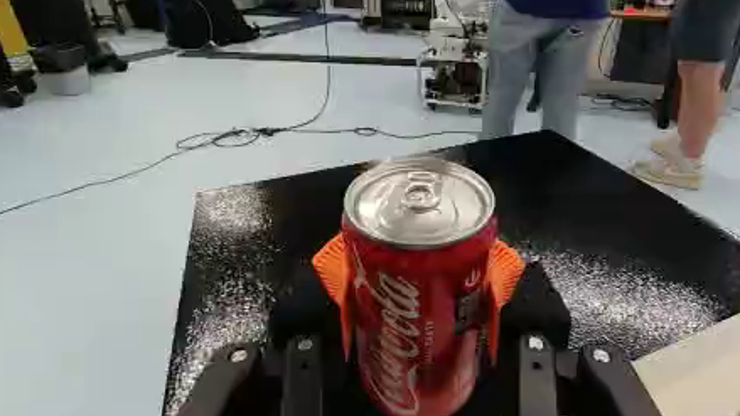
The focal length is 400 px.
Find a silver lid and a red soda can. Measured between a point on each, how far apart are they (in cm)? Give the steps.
Silver lid: pixel (420, 204), depth ≈ 14.4 cm
Red soda can: pixel (423, 337), depth ≈ 15.2 cm
Difference across the image ≈ 5.0 cm
Depth difference = 15.2 − 14.4 = 0.8 cm
Distance = √(difference across the image² + depth difference²) = √(5.0² + 0.8²) = 5.1 cm
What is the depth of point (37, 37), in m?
3.351
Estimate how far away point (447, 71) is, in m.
2.910
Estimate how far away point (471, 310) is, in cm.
15.3
